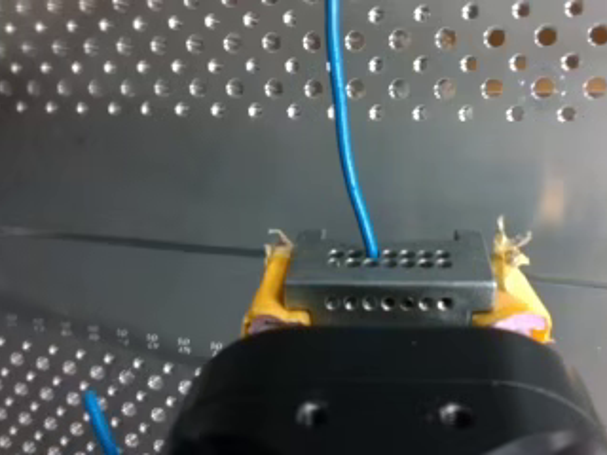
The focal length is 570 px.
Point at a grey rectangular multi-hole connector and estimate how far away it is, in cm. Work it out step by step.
Pixel: (425, 285)
Endpoints: (287, 278), (492, 278)
Size in the image = 492 - 287 = 205 px
Physical size: about 4.1 cm
Distance = focal length * physical size / size in the image = 570 * 4.1 / 205 = 11.4 cm
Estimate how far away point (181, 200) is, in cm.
29.0
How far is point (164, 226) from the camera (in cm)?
29.7
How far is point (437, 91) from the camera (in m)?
0.243
